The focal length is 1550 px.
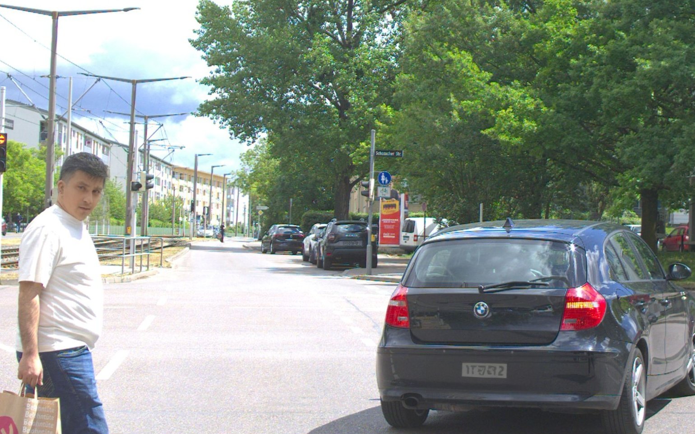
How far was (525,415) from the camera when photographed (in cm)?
934

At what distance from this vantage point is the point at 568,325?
364 inches

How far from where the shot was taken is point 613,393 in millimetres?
9342

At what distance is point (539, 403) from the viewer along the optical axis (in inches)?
367

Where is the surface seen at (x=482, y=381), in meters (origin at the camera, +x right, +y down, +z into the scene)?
(0.82, 1.00, 9.43)

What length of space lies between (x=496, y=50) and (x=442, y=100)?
323 centimetres

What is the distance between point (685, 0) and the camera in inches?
1447

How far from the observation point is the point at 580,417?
9.34 metres

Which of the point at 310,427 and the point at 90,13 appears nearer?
the point at 310,427

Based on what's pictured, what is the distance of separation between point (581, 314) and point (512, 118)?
33180 mm

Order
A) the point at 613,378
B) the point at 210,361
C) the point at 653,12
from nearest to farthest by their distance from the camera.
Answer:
the point at 613,378, the point at 210,361, the point at 653,12

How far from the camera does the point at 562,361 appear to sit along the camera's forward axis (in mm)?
9128

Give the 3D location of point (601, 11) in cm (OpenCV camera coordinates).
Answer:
(757, -610, 4610)

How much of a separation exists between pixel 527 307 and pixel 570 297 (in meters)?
0.28

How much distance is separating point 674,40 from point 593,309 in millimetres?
26751

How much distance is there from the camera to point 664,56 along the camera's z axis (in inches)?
1411

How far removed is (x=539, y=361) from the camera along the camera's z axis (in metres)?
9.31

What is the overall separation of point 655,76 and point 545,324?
27398mm

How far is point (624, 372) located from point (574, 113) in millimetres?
34536

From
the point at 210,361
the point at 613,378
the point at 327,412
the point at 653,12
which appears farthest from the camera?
the point at 653,12

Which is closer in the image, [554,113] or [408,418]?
[408,418]

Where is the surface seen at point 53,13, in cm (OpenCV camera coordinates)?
(-1168, -804, 6141)
